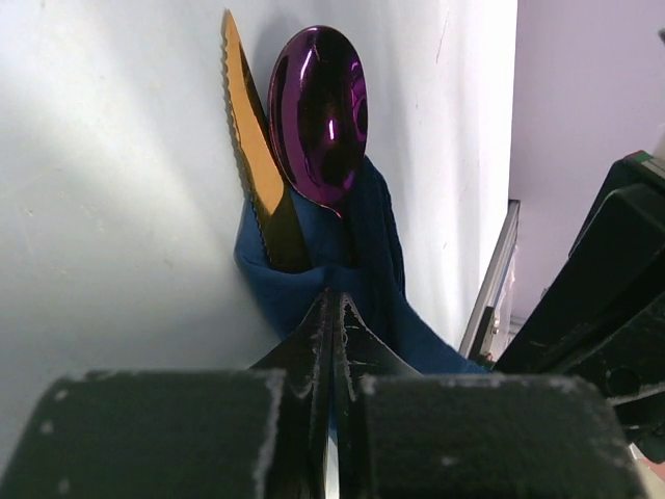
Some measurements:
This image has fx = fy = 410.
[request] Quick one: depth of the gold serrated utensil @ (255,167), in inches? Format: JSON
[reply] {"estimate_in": 4.5}
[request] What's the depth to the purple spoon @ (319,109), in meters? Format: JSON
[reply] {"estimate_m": 0.123}
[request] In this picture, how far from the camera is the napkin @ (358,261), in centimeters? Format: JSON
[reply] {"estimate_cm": 16.3}
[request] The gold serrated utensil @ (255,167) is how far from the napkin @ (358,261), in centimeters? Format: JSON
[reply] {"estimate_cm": 6.4}
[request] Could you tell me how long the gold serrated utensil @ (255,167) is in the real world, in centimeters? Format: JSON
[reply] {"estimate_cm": 6.8}
